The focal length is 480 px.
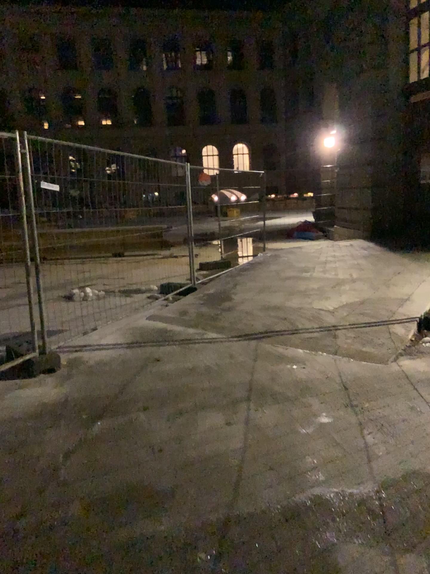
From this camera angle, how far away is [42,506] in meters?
2.24

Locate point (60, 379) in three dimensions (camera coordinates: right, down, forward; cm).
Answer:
(-124, 79, 384)

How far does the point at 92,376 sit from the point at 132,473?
59.7 inches

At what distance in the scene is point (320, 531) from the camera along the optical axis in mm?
2025

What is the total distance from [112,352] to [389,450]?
268 centimetres

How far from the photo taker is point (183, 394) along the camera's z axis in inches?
138

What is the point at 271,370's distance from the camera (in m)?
3.97

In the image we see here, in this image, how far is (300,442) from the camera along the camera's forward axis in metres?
2.77

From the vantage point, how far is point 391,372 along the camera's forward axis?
3.79 meters

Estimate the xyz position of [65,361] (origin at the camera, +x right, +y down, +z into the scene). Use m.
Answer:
(-1.33, 0.72, 4.25)

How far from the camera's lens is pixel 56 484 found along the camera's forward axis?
7.93 feet

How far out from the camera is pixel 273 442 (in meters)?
2.78

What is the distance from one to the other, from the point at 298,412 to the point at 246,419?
0.35 m

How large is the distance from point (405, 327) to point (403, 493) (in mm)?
2856

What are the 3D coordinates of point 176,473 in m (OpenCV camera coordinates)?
(-0.19, 1.00, 2.49)

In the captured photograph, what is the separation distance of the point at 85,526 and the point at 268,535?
80cm

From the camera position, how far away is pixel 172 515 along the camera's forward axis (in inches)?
85.1
